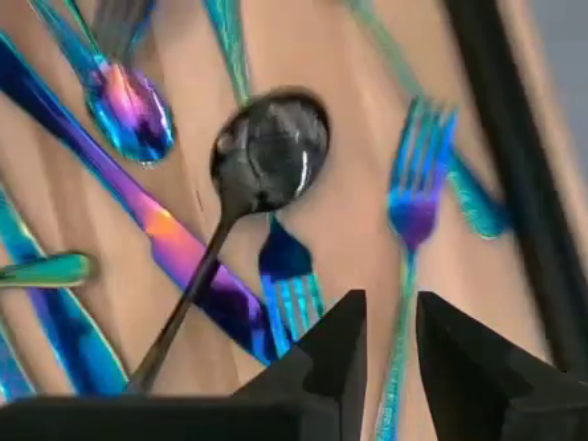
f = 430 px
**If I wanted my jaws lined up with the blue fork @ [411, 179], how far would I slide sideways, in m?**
Right 0.017 m.

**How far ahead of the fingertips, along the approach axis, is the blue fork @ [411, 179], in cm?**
Roughly 10.9 cm.

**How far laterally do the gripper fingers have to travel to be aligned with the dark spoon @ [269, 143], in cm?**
Left 4.9 cm.

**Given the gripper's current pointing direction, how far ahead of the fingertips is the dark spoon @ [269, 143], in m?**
Roughly 0.104 m.

